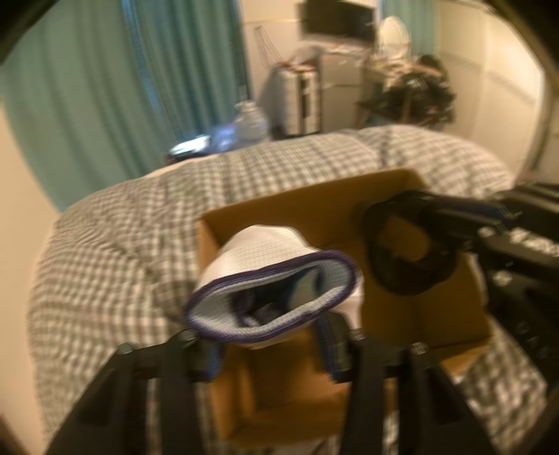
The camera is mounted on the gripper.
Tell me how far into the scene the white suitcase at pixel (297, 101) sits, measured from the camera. It's 1372 millimeters away.
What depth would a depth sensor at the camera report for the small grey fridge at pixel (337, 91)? Close to 1344 millimeters.
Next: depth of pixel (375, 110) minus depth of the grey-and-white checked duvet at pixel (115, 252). By about 927 millimeters.
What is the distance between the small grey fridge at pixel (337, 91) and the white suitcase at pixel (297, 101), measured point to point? Best guess: 348 millimeters.
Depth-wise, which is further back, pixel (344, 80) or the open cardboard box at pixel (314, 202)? It's pixel (344, 80).
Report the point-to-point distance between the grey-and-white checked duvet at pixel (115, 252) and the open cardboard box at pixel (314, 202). My estimate is 305 millimeters.
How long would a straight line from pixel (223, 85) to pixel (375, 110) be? Roughly 1278 millimeters.
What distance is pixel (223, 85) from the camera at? Roughly 1500 millimeters from the viewpoint.
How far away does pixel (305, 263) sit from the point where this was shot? 80 millimeters or so.
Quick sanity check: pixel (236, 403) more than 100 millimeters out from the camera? yes
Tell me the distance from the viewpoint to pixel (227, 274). Pixel (227, 274) sits about 81 millimeters away.
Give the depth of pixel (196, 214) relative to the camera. Estimated at 312 millimeters.
